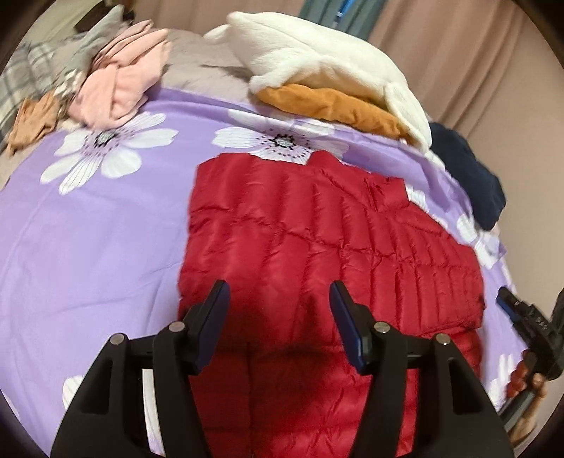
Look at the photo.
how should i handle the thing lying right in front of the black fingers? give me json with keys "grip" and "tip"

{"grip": "pinch a fold of the fabric gently", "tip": "it's soft and padded, so lift slowly and keep it from bunching up"}

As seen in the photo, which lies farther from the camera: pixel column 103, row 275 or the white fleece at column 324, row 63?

white fleece at column 324, row 63

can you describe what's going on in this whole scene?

a bed with a purple sheet printed with big white flowers has a red quilted garment spread across the middle. other soft things, including white, mustard, navy and pink ones, are piled toward the far side, with curtains behind. black gripper fingers reach in from the bottom, and part of another gripper shows at the right edge.

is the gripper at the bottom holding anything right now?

no, its black fingers are open over the red quilted fabric with nothing clamped between them.

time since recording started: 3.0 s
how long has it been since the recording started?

3.0 s

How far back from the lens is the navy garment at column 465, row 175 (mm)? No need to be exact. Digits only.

398

